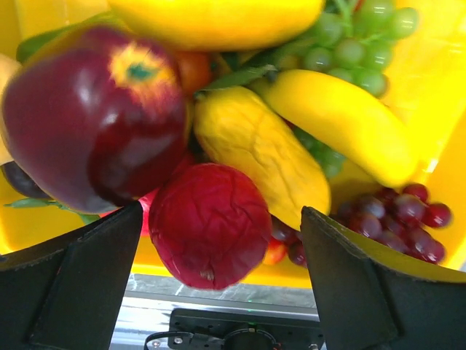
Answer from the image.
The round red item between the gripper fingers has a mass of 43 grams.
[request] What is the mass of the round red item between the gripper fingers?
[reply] Its mass is 43 grams.
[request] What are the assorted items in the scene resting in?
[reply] They are resting in a bright yellow container.
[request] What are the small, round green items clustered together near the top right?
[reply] They look like a bunch of green grapes.
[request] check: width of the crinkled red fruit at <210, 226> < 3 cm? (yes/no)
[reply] no
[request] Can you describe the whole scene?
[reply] A gripper with two dark fingers is around a round red fruit-like item. Around it are a large dark red round item, several yellow fruit-like items, and bunches of green and dark red grapes, all in a yellow container.
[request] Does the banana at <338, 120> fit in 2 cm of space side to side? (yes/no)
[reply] no
